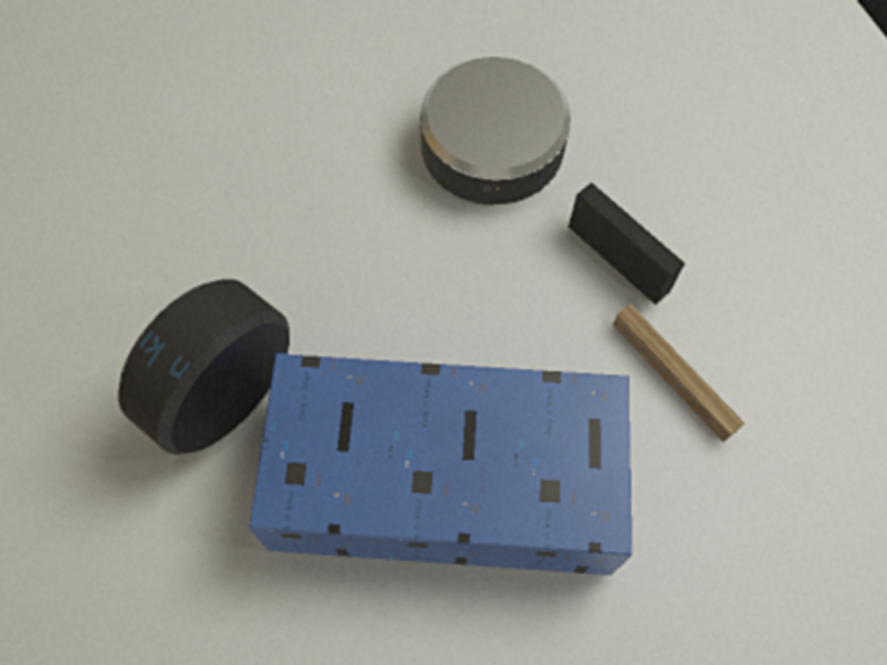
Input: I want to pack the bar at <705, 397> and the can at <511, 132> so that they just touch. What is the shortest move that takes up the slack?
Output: ~8.8 cm
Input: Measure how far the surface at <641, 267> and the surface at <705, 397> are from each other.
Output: ~7.6 cm
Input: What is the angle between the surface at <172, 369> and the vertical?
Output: ~67°
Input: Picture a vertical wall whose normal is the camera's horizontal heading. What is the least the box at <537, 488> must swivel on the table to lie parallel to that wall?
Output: ~4°
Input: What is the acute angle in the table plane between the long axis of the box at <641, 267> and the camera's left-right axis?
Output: ~48°
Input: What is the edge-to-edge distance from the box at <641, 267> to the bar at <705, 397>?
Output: ~1.6 cm
